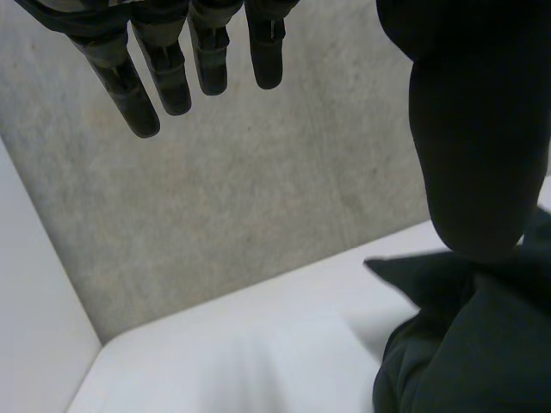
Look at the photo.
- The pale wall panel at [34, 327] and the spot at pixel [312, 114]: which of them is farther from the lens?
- That's the spot at pixel [312, 114].
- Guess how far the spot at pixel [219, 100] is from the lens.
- About 66.4 cm from the camera.
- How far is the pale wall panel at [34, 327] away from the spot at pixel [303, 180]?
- ~53.9 cm
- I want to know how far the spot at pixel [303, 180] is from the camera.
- Roughly 72.3 cm from the viewpoint.
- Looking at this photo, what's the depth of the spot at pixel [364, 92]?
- Depth: 71.1 cm.
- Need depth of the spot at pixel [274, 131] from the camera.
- The camera is 69.4 cm from the spot at pixel [274, 131].
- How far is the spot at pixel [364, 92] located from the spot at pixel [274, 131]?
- Around 21.0 cm.
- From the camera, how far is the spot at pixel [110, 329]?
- Estimated at 70.9 cm.
